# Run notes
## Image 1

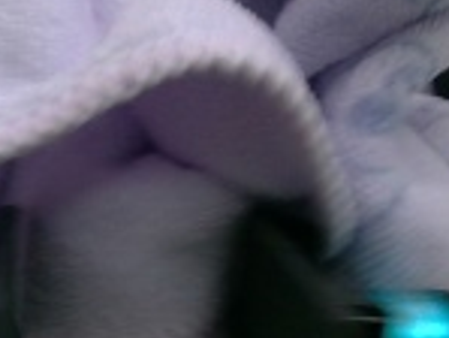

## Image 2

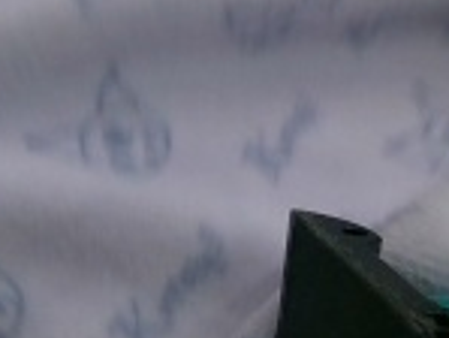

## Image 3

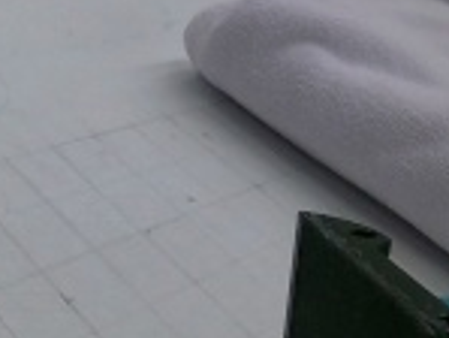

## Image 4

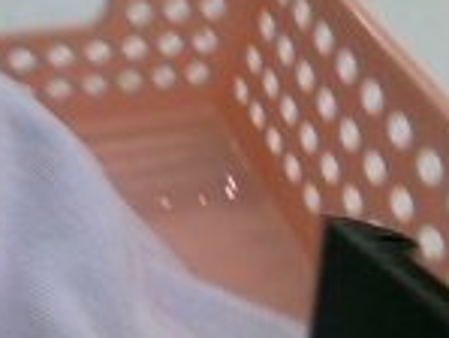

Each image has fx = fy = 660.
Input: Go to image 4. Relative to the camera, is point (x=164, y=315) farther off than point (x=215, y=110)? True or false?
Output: False
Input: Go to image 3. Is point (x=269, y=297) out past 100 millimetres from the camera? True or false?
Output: True
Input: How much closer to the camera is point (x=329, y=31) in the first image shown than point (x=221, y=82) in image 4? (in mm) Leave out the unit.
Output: 193
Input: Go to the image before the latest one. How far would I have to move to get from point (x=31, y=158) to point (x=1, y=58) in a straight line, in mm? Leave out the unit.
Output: 69
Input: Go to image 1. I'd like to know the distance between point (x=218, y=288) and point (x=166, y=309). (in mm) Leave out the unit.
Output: 8
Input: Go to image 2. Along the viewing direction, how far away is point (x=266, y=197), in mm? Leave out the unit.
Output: 139
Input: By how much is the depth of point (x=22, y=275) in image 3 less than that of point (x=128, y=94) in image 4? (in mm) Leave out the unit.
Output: 107
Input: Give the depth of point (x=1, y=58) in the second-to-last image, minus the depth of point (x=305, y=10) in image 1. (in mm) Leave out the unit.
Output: 164
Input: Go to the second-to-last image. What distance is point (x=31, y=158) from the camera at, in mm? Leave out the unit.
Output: 214
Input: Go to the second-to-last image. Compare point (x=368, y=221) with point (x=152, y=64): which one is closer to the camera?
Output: point (x=368, y=221)
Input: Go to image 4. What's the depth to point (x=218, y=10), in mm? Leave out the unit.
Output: 270
